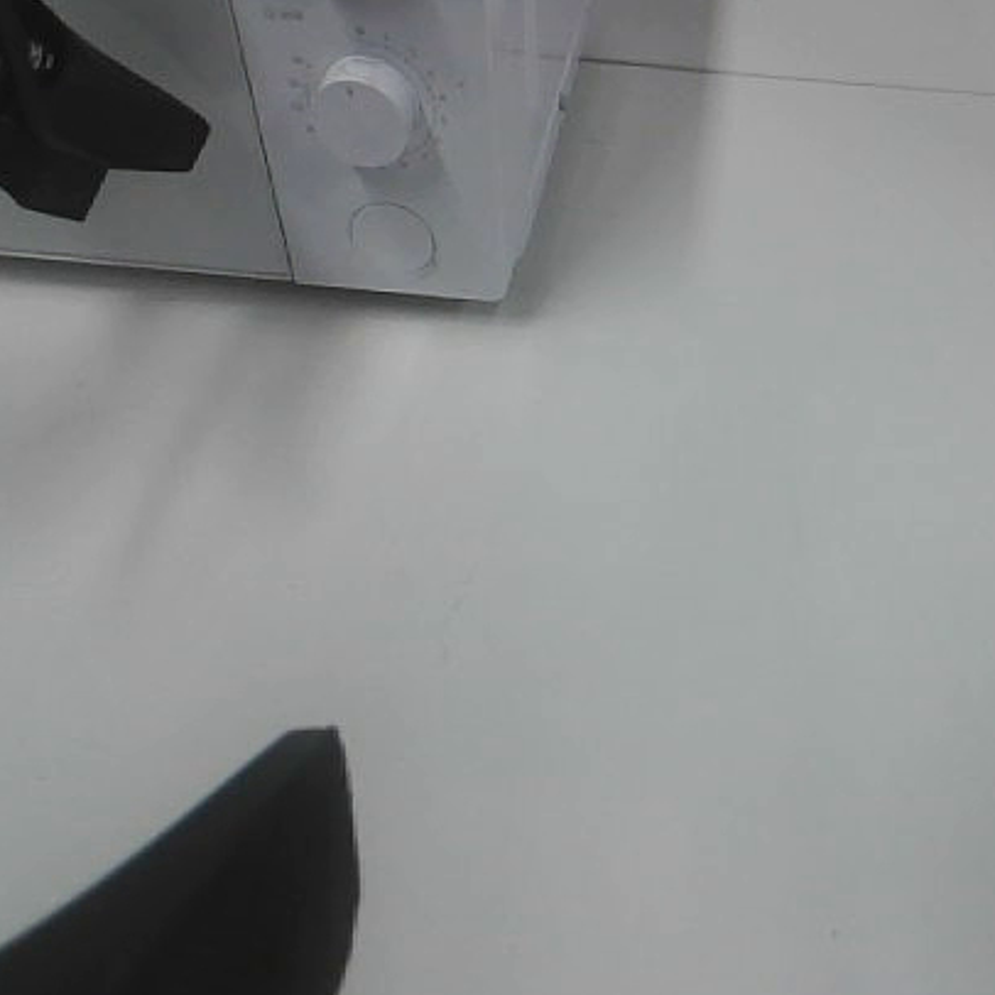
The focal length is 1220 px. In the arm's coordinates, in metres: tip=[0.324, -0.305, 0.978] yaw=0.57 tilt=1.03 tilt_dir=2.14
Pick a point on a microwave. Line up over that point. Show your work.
Microwave: at (449, 109)
Going straight down, the gripper lands: below the image
Error right in the image: about -0.082 m
Error up in the image: about 0.353 m
Image right, in the arm's axes = (cos(yaw), sin(yaw)) = (cos(0.57), sin(0.57)) = (0.842, 0.540)
Image up, in the arm's axes = (-sin(yaw), cos(yaw)) = (-0.540, 0.842)
Move = error right * image right + error up * image up = -0.082 * (0.842, 0.540) + 0.353 * (-0.540, 0.842) = (-0.260, 0.253) m
Goal = tip + move = (0.324, -0.305) + (-0.260, 0.253) = (0.064, -0.052) m
Length of the move = sqrt((-0.260)^2 + 0.253^2) = 0.363 m
Already lined up (within 0.02 m)? 0.363 >= 0.02, so no
